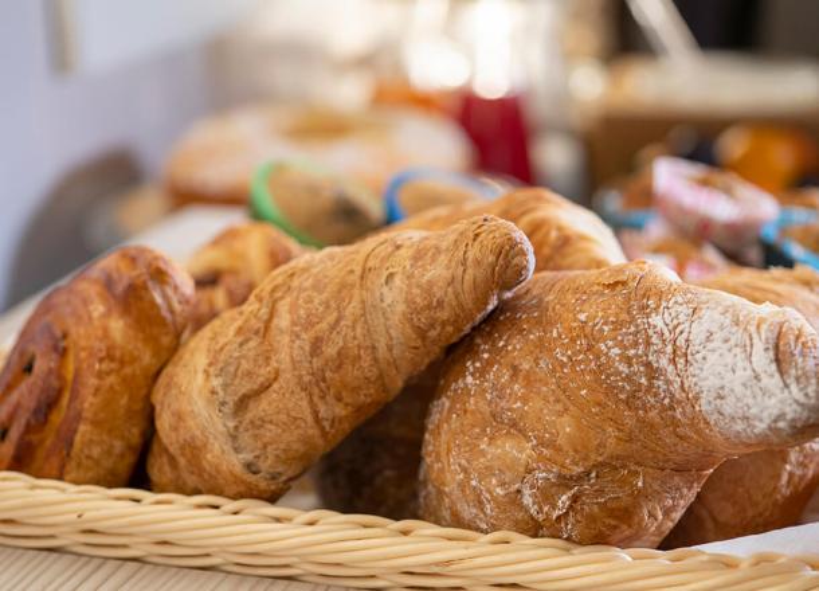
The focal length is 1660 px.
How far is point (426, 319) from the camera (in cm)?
46.3
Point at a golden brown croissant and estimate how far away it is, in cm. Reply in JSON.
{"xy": [322, 353], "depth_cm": 47.1}
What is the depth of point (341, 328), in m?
0.471
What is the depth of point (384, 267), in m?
0.470
